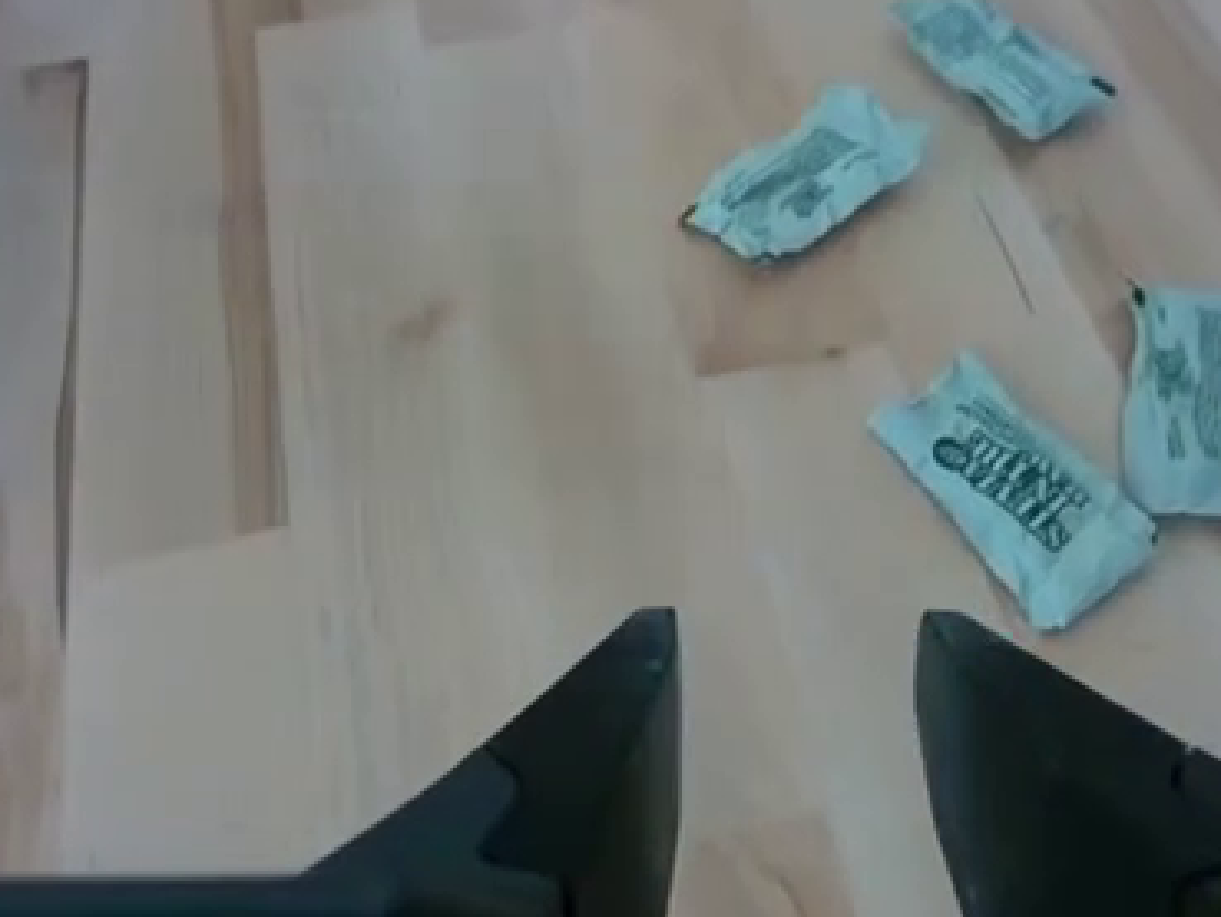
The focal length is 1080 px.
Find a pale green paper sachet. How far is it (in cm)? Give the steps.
Position in the image: (1050, 524)
Edge pixels: (934, 385), (1107, 591)
Apparent size = sqrt((1107 - 934)^2 + (591 - 385)^2) = 269 px
True size: about 5.4 cm
Depth = focal length * true size / apparent size = 1080 * 5.4 / 269 = 21.7 cm
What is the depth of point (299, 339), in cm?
23.7
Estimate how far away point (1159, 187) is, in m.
0.26
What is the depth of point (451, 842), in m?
0.06
